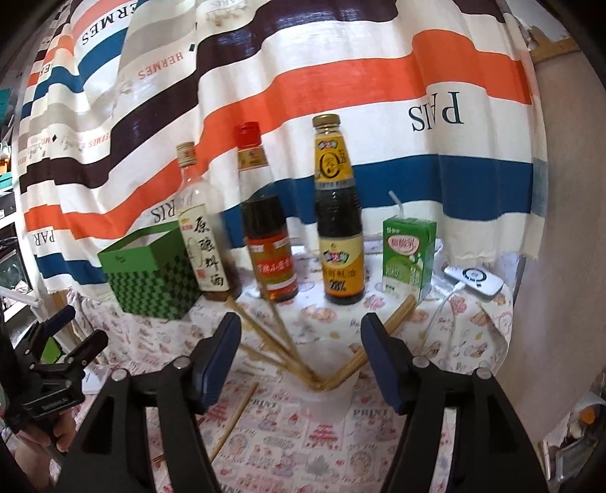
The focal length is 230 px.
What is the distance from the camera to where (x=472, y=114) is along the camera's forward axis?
142 millimetres

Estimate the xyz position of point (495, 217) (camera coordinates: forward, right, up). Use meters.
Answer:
(0.179, 0.206, 0.041)

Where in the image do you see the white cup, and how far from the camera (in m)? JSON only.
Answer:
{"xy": [334, 394], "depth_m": 0.232}

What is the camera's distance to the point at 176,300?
1.052ft

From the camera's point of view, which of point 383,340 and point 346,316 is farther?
point 346,316

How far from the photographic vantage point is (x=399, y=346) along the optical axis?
0.274ft

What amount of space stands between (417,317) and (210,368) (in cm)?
28.5

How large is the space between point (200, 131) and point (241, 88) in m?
0.10

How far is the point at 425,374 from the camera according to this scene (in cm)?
6.5

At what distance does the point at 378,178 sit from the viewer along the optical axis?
0.924ft

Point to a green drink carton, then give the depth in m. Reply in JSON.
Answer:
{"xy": [407, 258], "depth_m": 0.275}

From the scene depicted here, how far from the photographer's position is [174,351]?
0.40 metres

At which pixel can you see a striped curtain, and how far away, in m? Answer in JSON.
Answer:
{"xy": [341, 76], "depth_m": 0.217}

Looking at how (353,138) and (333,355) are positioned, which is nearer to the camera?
(353,138)

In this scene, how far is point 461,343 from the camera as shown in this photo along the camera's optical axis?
277 mm

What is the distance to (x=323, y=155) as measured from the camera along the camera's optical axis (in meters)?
0.24

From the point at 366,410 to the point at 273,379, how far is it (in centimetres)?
17.0

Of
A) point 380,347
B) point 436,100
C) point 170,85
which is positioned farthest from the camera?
point 170,85

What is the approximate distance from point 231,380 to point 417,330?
332mm

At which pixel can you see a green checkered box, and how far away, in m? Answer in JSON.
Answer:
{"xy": [148, 277], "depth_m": 0.297}

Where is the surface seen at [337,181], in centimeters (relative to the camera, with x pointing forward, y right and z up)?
(24.8, 4.0, 8.3)
